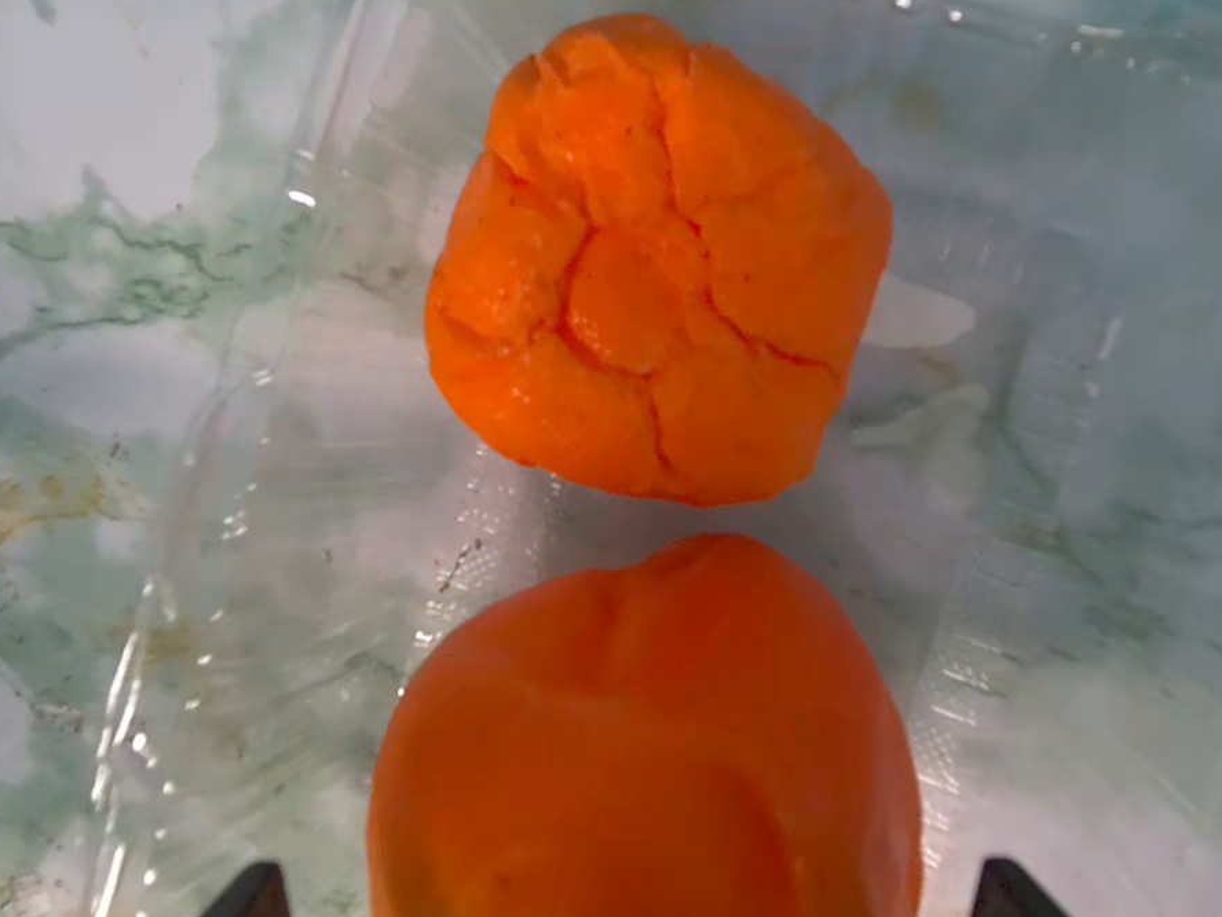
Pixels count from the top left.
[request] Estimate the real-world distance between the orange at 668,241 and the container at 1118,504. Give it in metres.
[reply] Around 0.090m.
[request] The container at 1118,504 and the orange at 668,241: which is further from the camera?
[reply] The container.
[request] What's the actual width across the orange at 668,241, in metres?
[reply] Around 0.056m.
